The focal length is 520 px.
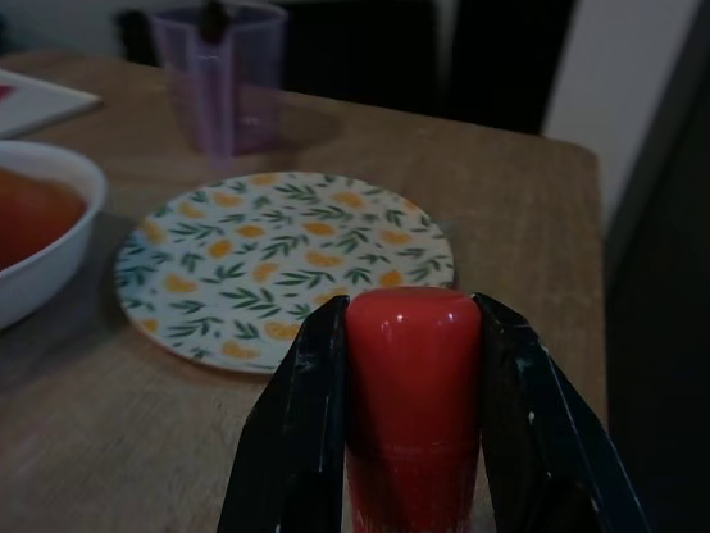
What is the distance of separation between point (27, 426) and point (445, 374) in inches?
9.63

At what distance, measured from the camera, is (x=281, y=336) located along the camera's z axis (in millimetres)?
294

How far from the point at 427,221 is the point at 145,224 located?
7.81 inches

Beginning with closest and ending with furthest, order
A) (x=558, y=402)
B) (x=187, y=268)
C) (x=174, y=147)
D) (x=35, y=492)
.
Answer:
(x=558, y=402), (x=35, y=492), (x=187, y=268), (x=174, y=147)

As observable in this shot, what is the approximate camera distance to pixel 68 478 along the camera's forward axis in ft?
0.76

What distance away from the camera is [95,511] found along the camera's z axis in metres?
0.22

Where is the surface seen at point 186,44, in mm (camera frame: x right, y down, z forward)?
(-132, -175, 409)

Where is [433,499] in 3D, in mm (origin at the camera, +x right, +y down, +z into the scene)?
(14, 41, 92)

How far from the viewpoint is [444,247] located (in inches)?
14.18

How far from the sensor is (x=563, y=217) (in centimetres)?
42.1

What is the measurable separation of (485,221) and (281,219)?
16.2 centimetres

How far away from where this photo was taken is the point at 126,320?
306 mm

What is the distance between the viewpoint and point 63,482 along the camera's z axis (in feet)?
0.76

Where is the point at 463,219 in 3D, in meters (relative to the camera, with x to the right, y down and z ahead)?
(0.088, -0.038, 0.419)

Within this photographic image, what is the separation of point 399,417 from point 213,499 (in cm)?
16.4

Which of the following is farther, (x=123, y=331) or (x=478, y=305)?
(x=123, y=331)

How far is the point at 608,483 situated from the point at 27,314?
308 mm

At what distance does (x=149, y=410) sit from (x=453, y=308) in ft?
0.71

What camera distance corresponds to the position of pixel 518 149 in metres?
0.53

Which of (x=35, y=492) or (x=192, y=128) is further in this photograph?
(x=192, y=128)

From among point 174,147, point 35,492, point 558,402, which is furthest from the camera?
point 174,147

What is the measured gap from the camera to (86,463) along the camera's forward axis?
239 millimetres
